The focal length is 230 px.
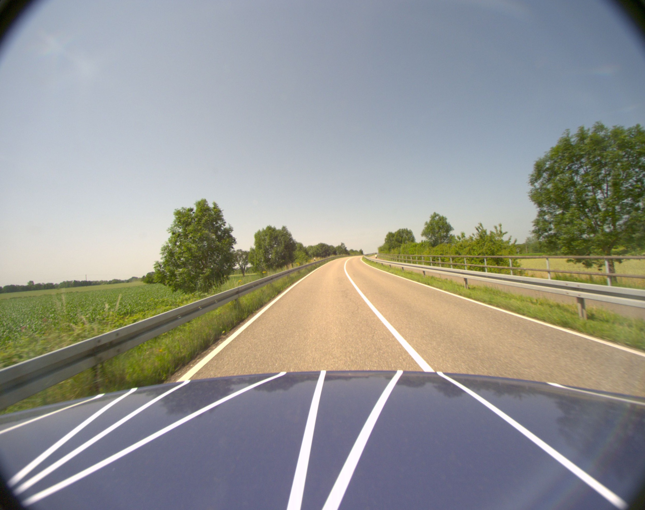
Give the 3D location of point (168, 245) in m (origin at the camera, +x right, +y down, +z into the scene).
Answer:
(-8.90, -0.71, 12.99)

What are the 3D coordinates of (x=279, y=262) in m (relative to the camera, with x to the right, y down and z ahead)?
(-5.14, 0.60, 26.08)

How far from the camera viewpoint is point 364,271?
19.3 metres

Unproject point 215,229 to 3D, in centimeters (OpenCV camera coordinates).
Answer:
(-614, -160, 1287)

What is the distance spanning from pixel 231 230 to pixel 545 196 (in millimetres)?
15555

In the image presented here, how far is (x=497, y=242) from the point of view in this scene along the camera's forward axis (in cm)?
1551

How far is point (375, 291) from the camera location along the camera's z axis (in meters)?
9.44

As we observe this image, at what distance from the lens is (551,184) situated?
32.9ft

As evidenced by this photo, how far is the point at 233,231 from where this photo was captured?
45.1ft

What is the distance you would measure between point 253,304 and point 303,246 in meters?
35.9

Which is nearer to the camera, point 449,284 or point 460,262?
point 449,284

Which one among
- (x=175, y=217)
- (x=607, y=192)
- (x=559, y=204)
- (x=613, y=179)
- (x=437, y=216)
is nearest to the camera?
(x=613, y=179)

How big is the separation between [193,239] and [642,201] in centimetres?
1860

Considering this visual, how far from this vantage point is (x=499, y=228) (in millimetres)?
16793

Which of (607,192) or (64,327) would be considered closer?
(607,192)

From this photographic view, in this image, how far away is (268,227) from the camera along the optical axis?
1111 inches

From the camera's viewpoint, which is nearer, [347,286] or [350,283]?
[347,286]

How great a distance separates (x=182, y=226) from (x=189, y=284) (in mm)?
3216

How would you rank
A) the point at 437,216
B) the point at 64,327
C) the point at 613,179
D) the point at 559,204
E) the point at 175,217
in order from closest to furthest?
the point at 613,179 → the point at 559,204 → the point at 175,217 → the point at 64,327 → the point at 437,216

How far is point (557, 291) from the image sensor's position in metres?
5.09

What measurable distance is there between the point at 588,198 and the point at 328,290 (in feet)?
36.0

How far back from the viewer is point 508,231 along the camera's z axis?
53.3 ft

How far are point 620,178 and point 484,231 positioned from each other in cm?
907
